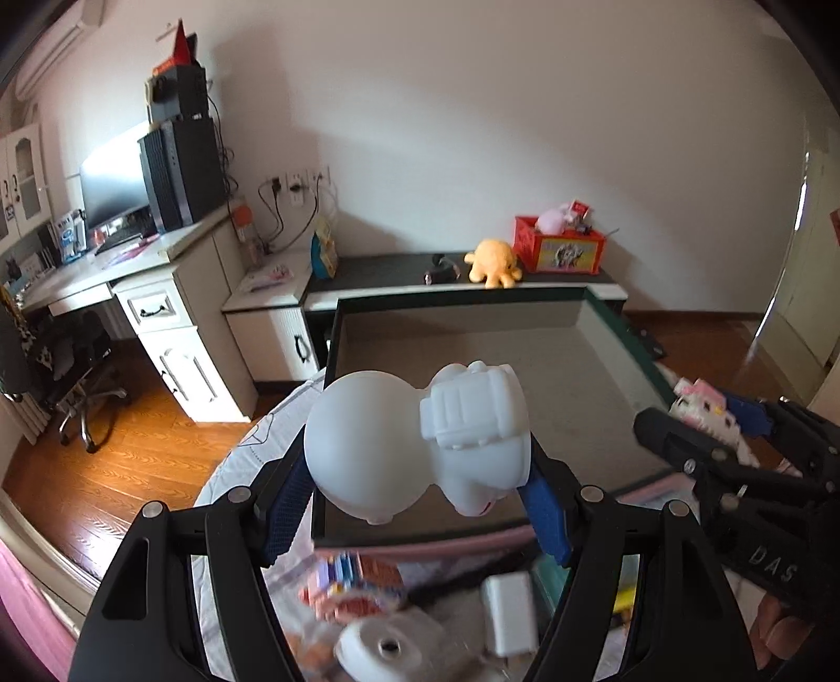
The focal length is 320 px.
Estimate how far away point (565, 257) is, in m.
1.104
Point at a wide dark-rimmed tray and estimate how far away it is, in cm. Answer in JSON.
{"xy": [615, 336], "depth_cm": 28.6}
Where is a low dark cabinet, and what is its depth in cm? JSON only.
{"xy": [378, 270], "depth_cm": 117.2}
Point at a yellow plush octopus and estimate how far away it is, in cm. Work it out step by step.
Position in the image: (495, 263)
Edges: (468, 271), (518, 258)
Apparent span = √((518 − 468)² + (271 − 258)²) = 52 px
Actual span ≈ 17.8 cm
Depth = focal length × actual span ÷ apparent span = 320 × 17.8 ÷ 52 = 109.5 cm
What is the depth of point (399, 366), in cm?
31.9
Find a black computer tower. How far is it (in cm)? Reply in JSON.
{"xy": [181, 168], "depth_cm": 69.7}
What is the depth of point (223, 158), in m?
0.958
